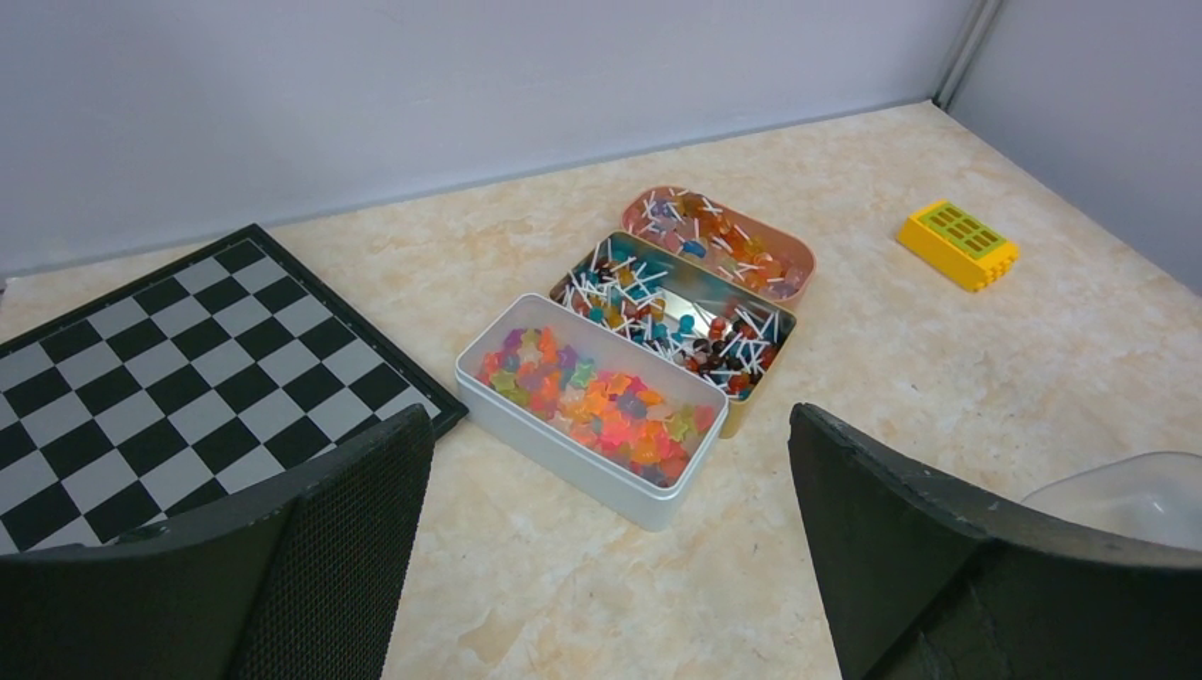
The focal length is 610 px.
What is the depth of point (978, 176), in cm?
76.1
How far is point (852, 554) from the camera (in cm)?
11.0
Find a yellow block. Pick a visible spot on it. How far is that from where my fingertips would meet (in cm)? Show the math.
Where the fingertips would meet: at (610, 420), depth ≈ 14.9 cm
Yellow block: at (944, 234), depth ≈ 62.9 cm
Ahead = object depth − fingertip depth = 62.9 − 14.9 = 48.0 cm
Right of the fingertips ≈ 34.5 cm
Down from the fingertips ≈ -12.9 cm
Total distance = √(ahead² + right² + down²) = √(48.0² + 34.5² + (-12.9)²) = 60.5 cm
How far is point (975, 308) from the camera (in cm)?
60.8
